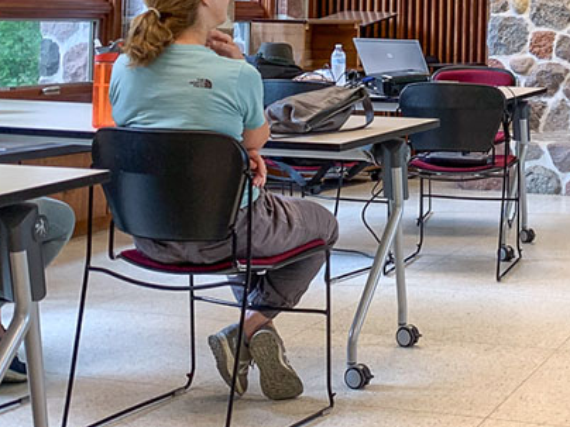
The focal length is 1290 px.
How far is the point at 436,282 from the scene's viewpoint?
5.36 metres

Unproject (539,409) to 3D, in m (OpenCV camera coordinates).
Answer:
(0.71, 0.54, 3.60)

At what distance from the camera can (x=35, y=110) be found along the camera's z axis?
4483 millimetres

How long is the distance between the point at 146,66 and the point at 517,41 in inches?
234

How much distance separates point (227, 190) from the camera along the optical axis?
311cm

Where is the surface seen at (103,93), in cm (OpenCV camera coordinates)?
(-52, -35, 380)

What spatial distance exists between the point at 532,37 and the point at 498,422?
5.71 meters

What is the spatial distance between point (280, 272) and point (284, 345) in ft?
1.73

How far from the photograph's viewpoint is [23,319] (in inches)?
105

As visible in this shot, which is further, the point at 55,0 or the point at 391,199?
the point at 55,0

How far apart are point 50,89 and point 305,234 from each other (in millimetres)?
3940

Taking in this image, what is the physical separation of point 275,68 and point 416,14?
2887 millimetres

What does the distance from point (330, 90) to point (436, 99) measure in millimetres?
1699

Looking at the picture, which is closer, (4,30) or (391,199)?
(391,199)

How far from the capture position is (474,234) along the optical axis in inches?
259

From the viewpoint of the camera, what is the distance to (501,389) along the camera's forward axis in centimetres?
380

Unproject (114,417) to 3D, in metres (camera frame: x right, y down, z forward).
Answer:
(-0.44, 0.53, 3.52)

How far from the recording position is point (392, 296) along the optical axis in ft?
16.5

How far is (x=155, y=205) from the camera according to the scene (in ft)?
10.5

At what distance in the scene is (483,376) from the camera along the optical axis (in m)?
3.93
